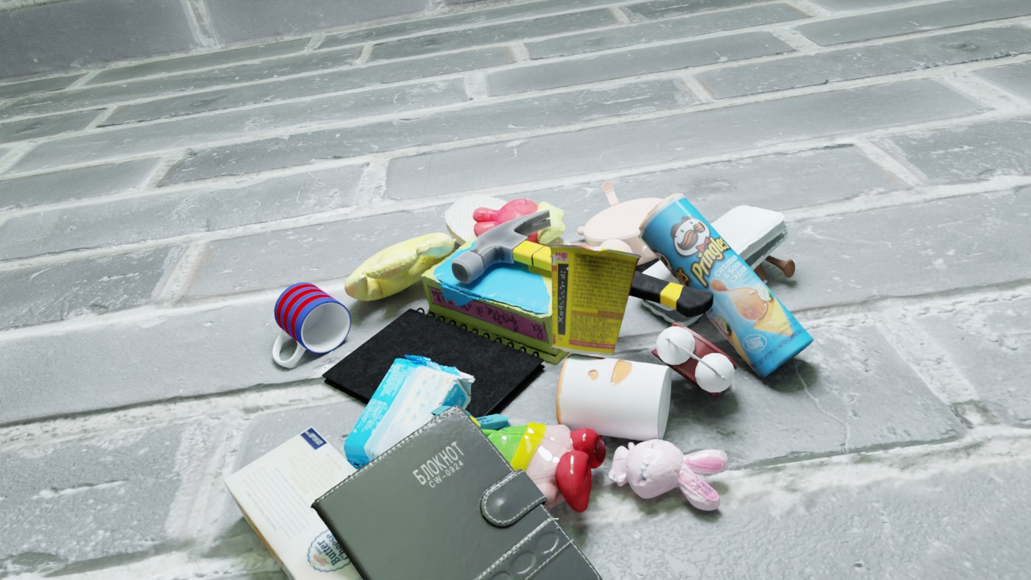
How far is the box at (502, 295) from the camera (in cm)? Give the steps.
Endpoints: (426, 295), (566, 352)
Actual size: about 19.9 cm
Apparent size = sqrt((566 - 426)^2 + (352 - 295)^2) = 151 px
Focal length: about 740 px
Depth = focal length * actual size / apparent size = 740 * 19.9 / 151 = 97.5 cm
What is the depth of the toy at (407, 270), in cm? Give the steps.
Endpoints: (346, 293), (454, 239)
Actual size: about 17.1 cm
Apparent size = sqrt((454 - 346)^2 + (293 - 239)^2) = 121 px
Depth = focal length * actual size / apparent size = 740 * 17.1 / 121 = 104.6 cm
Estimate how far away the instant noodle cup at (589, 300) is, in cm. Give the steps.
Endpoints: (592, 248), (592, 355)
Actual size: about 11.6 cm
Apparent size = 355 - 248 = 107 px
Depth = focal length * actual size / apparent size = 740 * 11.6 / 107 = 80.2 cm
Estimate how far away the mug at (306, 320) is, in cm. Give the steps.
Endpoints: (295, 283), (295, 366)
Actual size: about 11.0 cm
Apparent size = 366 - 283 = 83 px
Depth = focal length * actual size / apparent size = 740 * 11.0 / 83 = 98.1 cm
